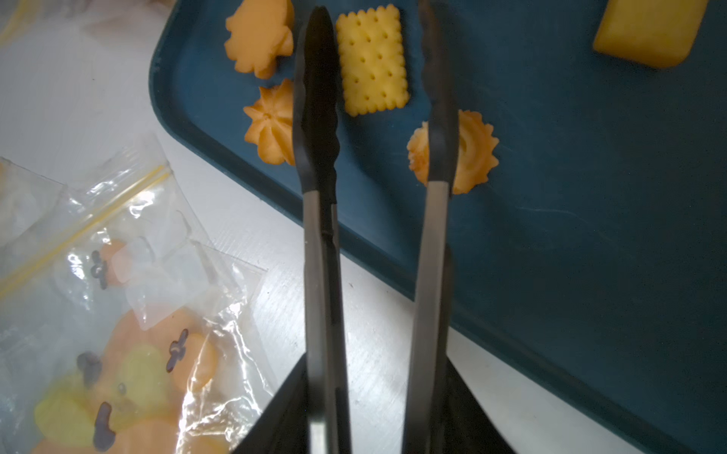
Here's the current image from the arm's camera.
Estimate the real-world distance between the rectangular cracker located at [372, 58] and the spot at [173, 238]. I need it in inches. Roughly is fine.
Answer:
6 inches
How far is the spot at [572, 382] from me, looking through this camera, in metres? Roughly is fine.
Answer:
0.13 metres
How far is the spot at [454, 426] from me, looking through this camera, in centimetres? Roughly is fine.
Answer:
7 centimetres
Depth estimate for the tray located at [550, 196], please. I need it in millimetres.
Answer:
127 millimetres
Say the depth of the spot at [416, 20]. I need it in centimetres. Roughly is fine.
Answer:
13 centimetres
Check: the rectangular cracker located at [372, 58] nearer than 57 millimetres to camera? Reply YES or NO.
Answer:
NO
